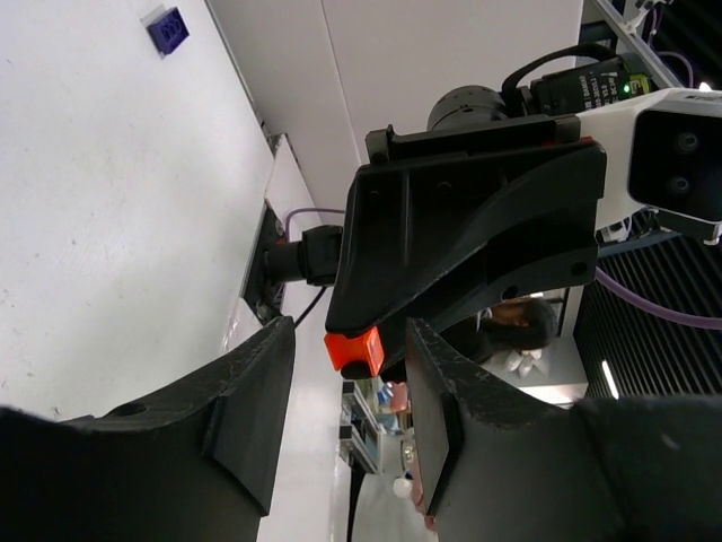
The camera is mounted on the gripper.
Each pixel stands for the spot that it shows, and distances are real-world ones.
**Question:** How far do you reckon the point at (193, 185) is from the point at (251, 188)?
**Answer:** Close to 169 mm.

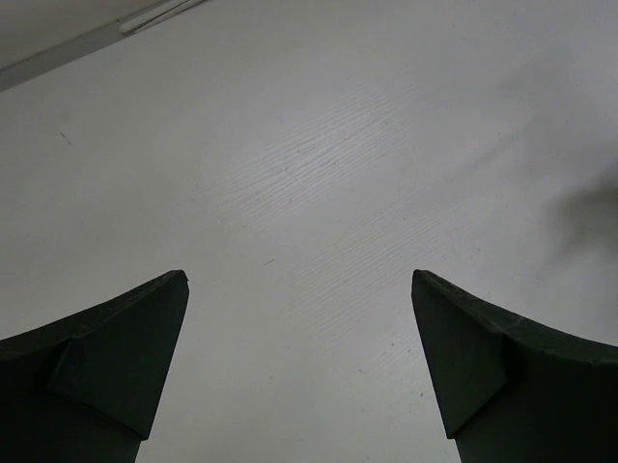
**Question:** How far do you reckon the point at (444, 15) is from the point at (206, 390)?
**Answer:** Close to 503 mm.

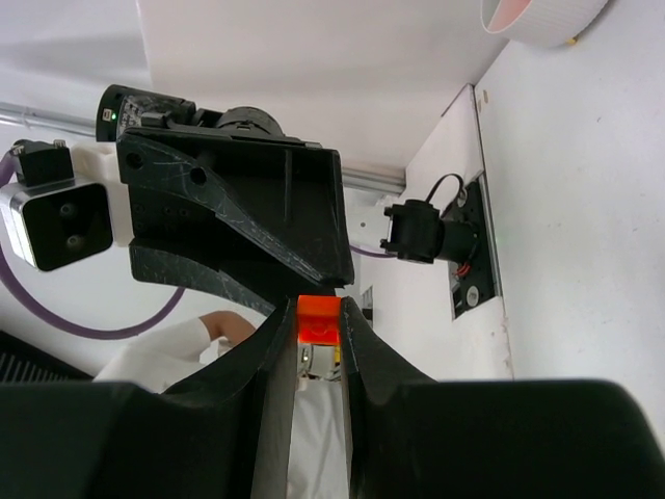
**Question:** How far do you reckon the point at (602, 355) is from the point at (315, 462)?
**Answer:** Close to 744 mm.

